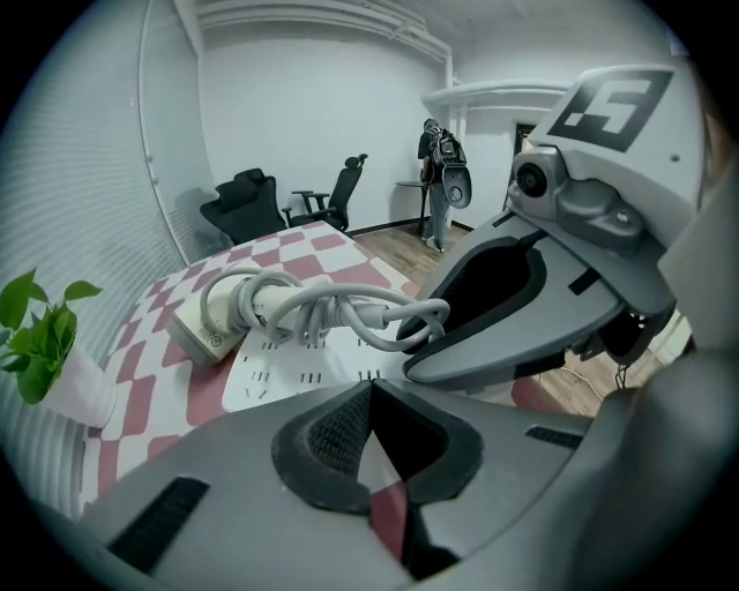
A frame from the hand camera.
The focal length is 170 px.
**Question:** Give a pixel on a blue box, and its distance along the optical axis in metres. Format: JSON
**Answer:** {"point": null, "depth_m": null}

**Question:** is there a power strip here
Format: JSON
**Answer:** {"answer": true}

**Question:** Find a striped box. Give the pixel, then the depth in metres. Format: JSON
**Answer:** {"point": null, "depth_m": null}

